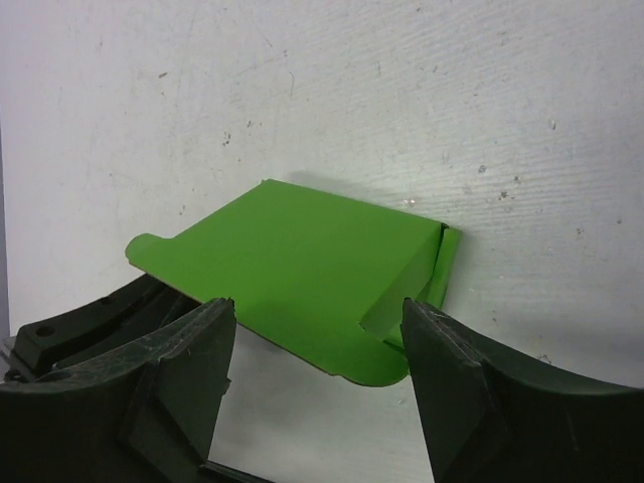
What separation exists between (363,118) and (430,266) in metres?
0.105

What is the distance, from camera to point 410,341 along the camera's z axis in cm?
12.9

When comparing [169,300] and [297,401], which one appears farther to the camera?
[297,401]

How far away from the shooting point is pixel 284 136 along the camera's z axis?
28.5 centimetres

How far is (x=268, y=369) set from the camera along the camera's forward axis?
0.967 feet

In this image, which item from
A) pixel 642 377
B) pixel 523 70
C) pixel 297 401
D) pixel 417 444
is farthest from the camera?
pixel 297 401

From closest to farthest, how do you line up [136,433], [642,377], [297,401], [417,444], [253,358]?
[136,433], [642,377], [417,444], [297,401], [253,358]

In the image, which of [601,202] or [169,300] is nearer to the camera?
[601,202]

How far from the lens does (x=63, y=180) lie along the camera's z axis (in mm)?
475

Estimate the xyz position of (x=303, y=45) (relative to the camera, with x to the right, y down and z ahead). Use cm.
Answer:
(-1.2, -13.6, 27.5)

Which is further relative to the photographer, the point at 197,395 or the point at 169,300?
the point at 169,300

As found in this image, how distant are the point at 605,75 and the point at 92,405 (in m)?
0.228

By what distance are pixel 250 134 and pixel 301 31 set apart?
81 mm

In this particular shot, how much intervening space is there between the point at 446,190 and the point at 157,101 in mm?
287

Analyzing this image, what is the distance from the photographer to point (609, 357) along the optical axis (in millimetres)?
179

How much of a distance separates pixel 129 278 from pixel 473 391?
38.8 cm

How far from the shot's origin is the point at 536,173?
0.642 feet

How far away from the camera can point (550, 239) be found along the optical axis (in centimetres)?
19.2

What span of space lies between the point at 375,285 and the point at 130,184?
321 millimetres

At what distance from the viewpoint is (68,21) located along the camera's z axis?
1.527 feet

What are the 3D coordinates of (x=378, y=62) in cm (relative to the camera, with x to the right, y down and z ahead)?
(3.6, -10.9, 24.3)

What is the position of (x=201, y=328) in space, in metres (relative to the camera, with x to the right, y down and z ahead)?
(-0.032, 0.024, 0.108)

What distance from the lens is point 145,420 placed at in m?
0.077
